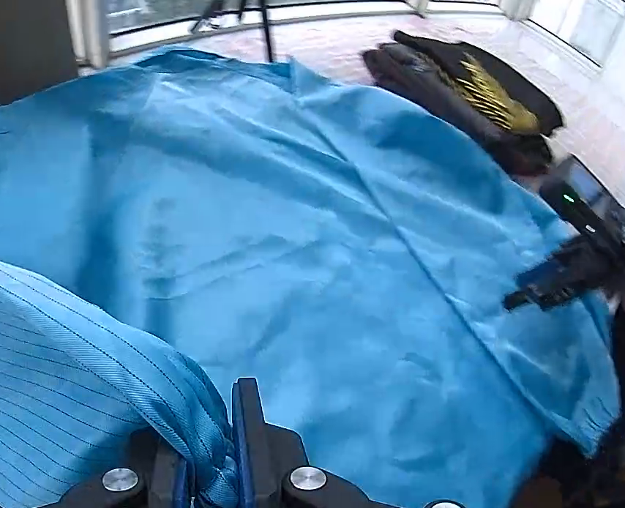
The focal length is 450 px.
Give a pixel on a blue jacket, and its distance along the optical axis in cm. Answer: x=260, y=244, 40.2 centimeters
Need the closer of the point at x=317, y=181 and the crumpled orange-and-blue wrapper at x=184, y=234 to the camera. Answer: Can't see any crumpled orange-and-blue wrapper.
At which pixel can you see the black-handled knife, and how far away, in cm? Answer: No black-handled knife in view.
